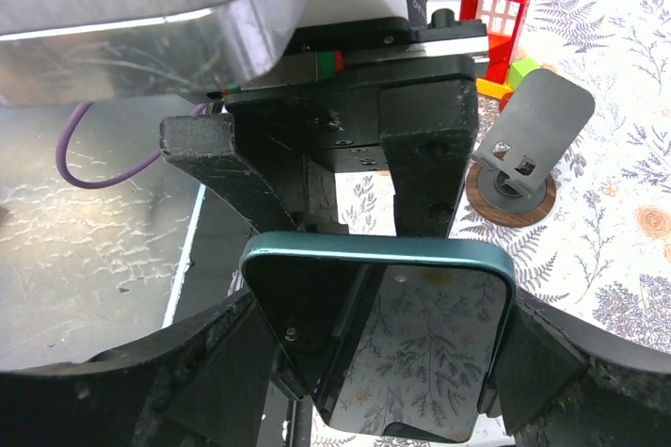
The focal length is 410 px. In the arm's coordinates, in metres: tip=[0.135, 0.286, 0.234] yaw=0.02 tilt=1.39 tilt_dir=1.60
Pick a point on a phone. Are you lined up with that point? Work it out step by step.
Phone: at (384, 306)
Spot straight below the gripper: (395, 383)
Gap right in the picture ~ 0.003 m
Gap up in the picture ~ -0.021 m (measured parallel to the ground, though from here the point appears above the landing spot)
Picture right, in the arm's axes = (cos(yaw), sin(yaw)) = (cos(0.02), sin(0.02)) = (1.000, 0.020)
Picture up, in the arm's axes = (-sin(yaw), cos(yaw)) = (-0.020, 1.000)
Move = gap right * picture right + gap up * picture up = 0.003 * (1.000, 0.020) + (-0.021) * (-0.020, 1.000) = (0.003, -0.021) m
Goal = tip + move = (0.135, 0.286) + (0.003, -0.021) = (0.138, 0.265) m
Length of the move = sqrt(0.003**2 + (-0.021)**2) = 0.021 m
Lined up (within 0.02 m)? 0.021 >= 0.02, so no
